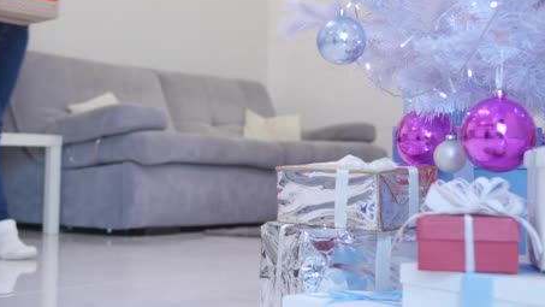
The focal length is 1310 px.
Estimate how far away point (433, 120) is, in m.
1.671
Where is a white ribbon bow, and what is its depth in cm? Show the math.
Pixel: (477, 205)
Edge pixels: (426, 198), (525, 212)
Apparent span = √((525 - 426)² + (212 - 198)²) = 100 px
Actual span ≈ 10.3 cm
Distance = focal length · actual span / apparent span = 1310 · 10.3 / 100 = 134.9 cm
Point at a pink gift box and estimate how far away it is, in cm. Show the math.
Pixel: (455, 248)
Edge pixels: (418, 241), (517, 246)
Apparent span = √((517 - 418)² + (246 - 241)²) = 99 px
Actual span ≈ 10.0 cm
Distance = focal length · actual span / apparent span = 1310 · 10.0 / 99 = 132.3 cm
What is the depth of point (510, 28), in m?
1.483
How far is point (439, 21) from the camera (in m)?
1.597
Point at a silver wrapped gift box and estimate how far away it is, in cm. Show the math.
Pixel: (351, 194)
Edge pixels: (277, 196), (428, 189)
Apparent span = √((428 - 277)² + (196 - 189)²) = 151 px
Actual span ≈ 18.1 cm
Distance = focal length · actual span / apparent span = 1310 · 18.1 / 151 = 157.0 cm
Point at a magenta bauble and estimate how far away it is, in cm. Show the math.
Pixel: (498, 134)
Edge pixels: (478, 165), (519, 104)
Apparent span = √((519 - 478)² + (165 - 104)²) = 73 px
Actual span ≈ 8.3 cm
Distance = focal length · actual span / apparent span = 1310 · 8.3 / 73 = 148.9 cm
